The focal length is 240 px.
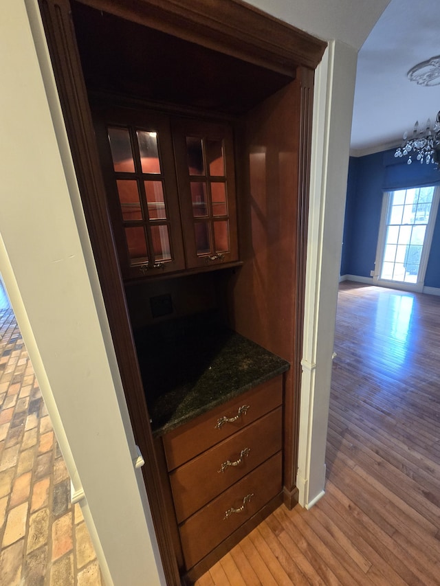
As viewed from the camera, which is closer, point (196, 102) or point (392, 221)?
point (196, 102)

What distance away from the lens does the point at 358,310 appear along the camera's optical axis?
4070 millimetres

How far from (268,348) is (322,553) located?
1015mm

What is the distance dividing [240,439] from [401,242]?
5.51 m

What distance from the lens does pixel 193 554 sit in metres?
1.08

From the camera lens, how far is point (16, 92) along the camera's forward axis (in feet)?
1.45

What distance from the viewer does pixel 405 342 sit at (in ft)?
9.80

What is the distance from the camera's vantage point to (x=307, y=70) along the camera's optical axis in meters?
0.81

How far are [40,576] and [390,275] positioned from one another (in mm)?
6296

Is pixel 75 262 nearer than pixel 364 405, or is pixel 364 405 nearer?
pixel 75 262

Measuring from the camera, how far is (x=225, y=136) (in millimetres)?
1077

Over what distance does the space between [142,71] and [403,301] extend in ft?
16.7

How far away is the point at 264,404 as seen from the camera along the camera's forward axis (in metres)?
1.13

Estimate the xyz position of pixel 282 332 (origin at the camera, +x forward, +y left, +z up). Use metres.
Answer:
(1.13, -0.29, -0.18)

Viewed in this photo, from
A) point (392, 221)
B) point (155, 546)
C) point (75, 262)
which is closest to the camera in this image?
point (75, 262)

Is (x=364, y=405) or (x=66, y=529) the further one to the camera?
(x=364, y=405)

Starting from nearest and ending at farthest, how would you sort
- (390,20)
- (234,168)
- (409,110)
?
(234,168), (390,20), (409,110)

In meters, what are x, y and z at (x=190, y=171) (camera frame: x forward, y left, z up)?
(1.03, 0.13, 0.52)

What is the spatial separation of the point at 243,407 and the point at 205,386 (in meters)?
0.20

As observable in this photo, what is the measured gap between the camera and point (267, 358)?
118cm

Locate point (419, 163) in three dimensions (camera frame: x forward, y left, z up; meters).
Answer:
(4.31, -3.54, 2.29)

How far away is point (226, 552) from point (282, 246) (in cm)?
152

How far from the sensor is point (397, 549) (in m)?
1.18
